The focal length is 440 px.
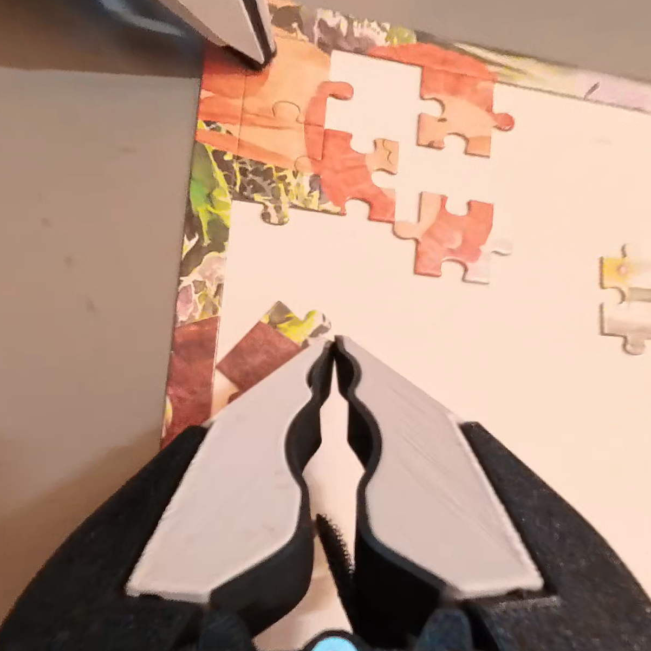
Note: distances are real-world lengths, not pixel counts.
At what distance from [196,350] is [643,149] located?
21.1 cm

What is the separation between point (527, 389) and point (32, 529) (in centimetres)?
18.7

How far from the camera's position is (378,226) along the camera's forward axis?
0.18 metres

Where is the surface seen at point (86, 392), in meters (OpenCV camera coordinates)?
(-0.082, 0.025, 0.152)

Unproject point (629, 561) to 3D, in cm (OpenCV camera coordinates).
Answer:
(12.3, 9.6, 16.0)

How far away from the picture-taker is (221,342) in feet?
0.53

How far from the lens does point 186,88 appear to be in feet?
0.59

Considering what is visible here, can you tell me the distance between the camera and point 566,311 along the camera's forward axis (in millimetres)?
182

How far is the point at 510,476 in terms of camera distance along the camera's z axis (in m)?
0.08

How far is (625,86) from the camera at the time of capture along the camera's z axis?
0.682 feet

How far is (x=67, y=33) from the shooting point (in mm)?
179

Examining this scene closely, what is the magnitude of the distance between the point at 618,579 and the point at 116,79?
211 millimetres

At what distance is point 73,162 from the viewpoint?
169 millimetres

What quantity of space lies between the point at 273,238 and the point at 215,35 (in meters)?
0.07

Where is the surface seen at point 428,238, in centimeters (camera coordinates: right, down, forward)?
(4.1, -3.3, 17.9)

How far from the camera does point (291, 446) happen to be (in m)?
0.09
